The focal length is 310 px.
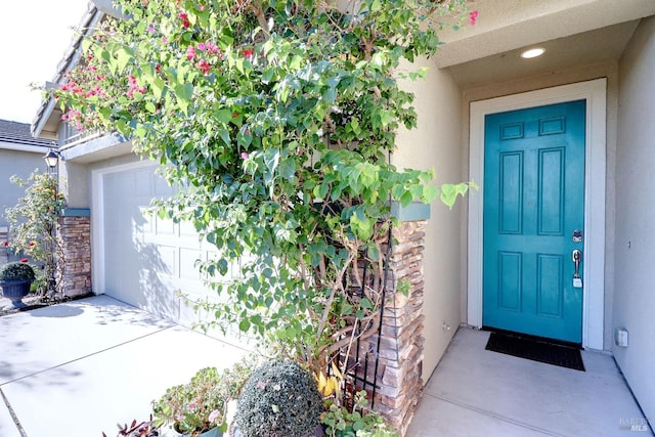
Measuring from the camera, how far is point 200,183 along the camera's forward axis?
6.17 ft

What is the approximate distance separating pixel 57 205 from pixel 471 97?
6752 mm

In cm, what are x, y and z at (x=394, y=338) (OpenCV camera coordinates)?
(42, 75, 194)

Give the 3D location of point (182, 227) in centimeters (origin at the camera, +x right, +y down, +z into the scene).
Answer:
(-186, 12, 398)

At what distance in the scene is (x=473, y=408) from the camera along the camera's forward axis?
2.28 metres

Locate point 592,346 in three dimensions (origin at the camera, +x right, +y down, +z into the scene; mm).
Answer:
(2648, 1280, 3100)

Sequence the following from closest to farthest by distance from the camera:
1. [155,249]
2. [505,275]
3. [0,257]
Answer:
[505,275]
[155,249]
[0,257]

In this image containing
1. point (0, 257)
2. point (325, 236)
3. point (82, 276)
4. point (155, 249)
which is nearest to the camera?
point (325, 236)

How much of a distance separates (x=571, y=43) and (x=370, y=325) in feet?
9.74

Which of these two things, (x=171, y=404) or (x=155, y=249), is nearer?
(x=171, y=404)

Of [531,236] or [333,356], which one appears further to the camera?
[531,236]

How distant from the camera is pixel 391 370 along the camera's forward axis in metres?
1.94

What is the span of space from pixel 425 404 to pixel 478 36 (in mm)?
2730

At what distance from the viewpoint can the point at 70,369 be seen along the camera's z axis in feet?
9.61

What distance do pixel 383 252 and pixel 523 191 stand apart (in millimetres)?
2378

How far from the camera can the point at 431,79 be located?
102 inches

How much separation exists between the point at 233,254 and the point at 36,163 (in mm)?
10617

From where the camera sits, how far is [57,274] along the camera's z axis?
557cm

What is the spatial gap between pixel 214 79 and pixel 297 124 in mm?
501

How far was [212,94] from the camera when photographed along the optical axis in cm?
156

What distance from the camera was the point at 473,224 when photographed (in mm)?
3678

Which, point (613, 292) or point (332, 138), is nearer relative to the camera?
point (332, 138)

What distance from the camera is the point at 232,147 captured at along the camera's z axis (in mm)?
1740
